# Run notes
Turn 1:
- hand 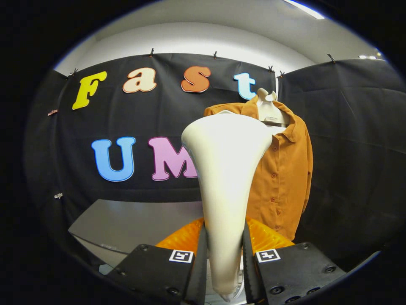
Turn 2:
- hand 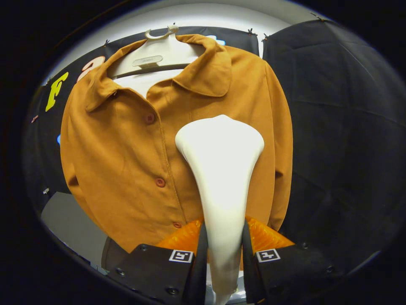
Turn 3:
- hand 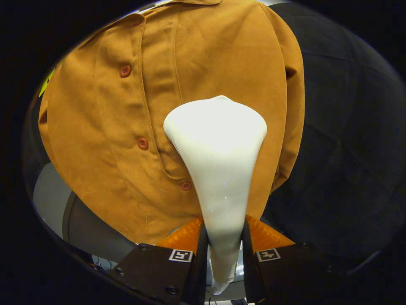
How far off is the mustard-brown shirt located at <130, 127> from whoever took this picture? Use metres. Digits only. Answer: 0.132
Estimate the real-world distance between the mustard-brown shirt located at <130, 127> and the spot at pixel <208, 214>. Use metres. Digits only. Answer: 0.126
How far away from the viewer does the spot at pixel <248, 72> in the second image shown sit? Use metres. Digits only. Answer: 0.177
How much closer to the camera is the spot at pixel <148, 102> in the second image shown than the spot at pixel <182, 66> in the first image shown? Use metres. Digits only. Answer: 0.637
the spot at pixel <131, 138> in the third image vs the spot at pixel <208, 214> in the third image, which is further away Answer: spot at pixel <131, 138> in the third image
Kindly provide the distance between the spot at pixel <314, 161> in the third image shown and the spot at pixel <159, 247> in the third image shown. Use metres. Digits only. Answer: 0.641
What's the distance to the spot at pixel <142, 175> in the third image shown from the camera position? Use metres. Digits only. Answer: 0.160
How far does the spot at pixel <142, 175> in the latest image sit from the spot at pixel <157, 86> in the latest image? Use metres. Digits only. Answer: 0.116
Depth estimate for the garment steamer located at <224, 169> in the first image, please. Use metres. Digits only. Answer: 0.100
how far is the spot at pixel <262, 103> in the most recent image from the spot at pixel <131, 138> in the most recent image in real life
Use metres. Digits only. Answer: 0.154
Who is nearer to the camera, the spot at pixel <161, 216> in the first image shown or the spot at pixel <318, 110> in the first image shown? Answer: spot at pixel <161, 216> in the first image shown
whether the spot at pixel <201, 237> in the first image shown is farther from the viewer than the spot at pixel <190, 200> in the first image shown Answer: No.
